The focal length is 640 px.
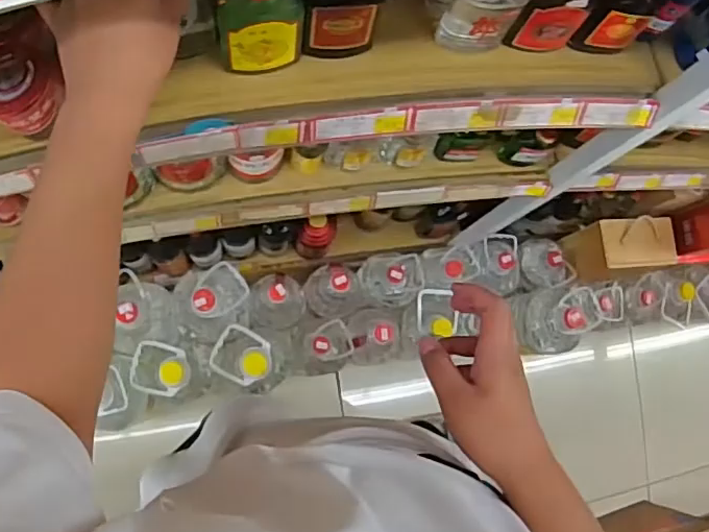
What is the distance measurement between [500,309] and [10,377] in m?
0.345

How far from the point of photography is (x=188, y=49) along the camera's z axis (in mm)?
564

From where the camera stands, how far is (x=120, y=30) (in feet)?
1.185

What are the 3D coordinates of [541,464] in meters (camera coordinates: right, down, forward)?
(0.133, 0.132, 0.418)

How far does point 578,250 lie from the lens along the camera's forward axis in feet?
4.450

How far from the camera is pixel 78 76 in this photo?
1.222 feet

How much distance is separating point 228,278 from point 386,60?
0.784m

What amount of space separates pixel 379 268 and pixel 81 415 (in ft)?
3.272

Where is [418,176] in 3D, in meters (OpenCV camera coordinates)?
(0.092, -0.126, 0.900)

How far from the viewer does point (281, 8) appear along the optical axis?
48.5 cm

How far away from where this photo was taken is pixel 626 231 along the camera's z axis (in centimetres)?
130.0

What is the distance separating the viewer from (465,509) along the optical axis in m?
0.364

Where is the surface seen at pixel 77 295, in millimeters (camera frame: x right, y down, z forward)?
(-174, 16, 379)

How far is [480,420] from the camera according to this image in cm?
42.3

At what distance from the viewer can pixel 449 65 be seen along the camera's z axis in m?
0.594

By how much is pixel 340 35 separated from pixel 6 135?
31.5 cm
